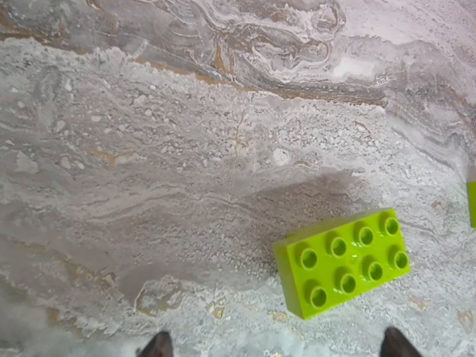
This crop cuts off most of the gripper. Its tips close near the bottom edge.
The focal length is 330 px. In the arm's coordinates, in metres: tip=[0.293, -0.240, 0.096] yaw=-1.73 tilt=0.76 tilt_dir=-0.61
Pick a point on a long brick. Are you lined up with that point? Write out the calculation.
Long brick: pixel (342, 262)
Going straight down, the gripper lands at: (215, 293)
Gap right in the picture: about 0.051 m
Gap up in the picture: about 0.016 m
Picture right, in the arm's axes = (cos(yaw), sin(yaw)) = (cos(-1.73), sin(-1.73)) = (-0.159, -0.987)
Picture up, in the arm's axes = (-sin(yaw), cos(yaw)) = (0.987, -0.159)
Move = gap right * picture right + gap up * picture up = 0.051 * (-0.159, -0.987) + 0.016 * (0.987, -0.159) = (0.008, -0.053) m
Goal = tip + move = (0.293, -0.240) + (0.008, -0.053) = (0.301, -0.293) m
Distance to move = sqrt(0.008^2 + (-0.053)^2) = 0.054 m
Lined up (within 0.02 m)? 0.054 >= 0.02, so no
